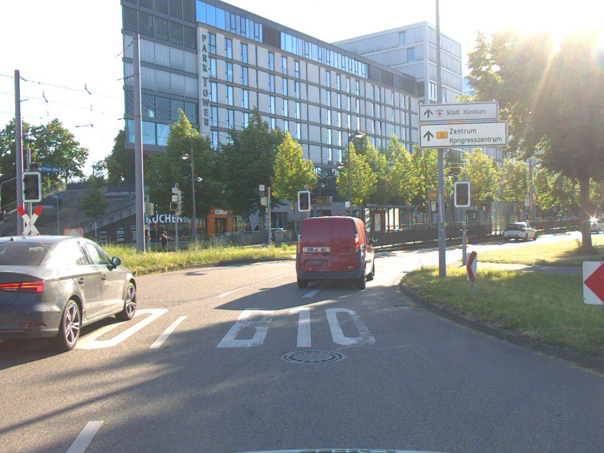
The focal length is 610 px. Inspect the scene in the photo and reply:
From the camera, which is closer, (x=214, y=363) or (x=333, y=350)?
(x=214, y=363)

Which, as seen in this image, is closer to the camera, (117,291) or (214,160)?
(117,291)

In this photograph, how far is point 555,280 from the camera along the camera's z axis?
15.7 meters

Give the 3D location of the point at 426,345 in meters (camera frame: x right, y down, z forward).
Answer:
(1.62, 1.48, 7.91)

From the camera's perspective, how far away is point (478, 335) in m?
8.65

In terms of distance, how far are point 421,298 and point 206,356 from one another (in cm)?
600

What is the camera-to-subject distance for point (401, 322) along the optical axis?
9.94 metres

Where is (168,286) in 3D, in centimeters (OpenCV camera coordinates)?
(-347, 149, 1594)

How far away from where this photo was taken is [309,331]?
9.21 meters

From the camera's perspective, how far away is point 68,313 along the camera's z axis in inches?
304

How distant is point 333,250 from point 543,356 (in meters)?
7.98

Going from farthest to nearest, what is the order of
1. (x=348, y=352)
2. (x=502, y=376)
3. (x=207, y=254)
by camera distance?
(x=207, y=254), (x=348, y=352), (x=502, y=376)

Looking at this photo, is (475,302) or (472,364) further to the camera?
(475,302)

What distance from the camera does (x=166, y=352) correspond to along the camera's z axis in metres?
7.88

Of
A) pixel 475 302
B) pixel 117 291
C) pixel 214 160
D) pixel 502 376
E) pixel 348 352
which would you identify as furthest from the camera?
pixel 214 160

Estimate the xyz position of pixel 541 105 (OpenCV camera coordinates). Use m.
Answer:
(9.21, -4.45, 23.20)

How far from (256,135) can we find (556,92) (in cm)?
4210

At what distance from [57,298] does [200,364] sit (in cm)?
186

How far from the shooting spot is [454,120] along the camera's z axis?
17.3 metres

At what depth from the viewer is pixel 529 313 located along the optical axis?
29.6 ft

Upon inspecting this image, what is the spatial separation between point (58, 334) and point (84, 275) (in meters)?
1.06

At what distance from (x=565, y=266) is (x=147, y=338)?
17.0 metres

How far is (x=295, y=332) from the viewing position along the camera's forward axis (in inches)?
362
